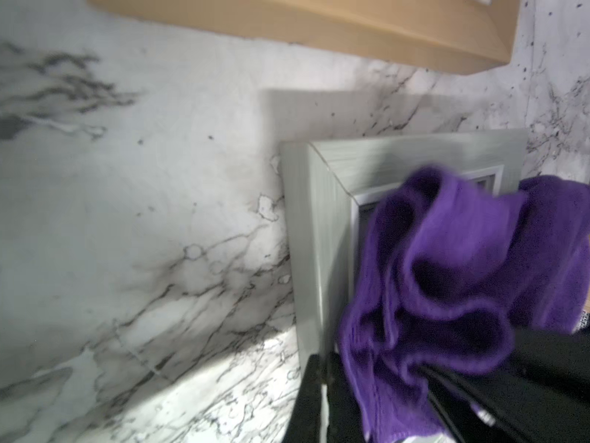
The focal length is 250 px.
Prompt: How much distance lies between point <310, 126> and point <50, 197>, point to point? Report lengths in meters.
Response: My estimate is 0.071 meters.

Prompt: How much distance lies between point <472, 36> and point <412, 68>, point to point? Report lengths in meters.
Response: My estimate is 0.022 meters.

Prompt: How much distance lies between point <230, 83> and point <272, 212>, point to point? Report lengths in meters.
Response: My estimate is 0.039 meters.

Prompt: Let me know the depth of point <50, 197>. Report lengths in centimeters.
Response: 6.2 centimeters.

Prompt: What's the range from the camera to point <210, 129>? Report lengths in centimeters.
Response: 7.2 centimeters.

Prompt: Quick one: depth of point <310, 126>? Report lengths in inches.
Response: 3.4 inches.

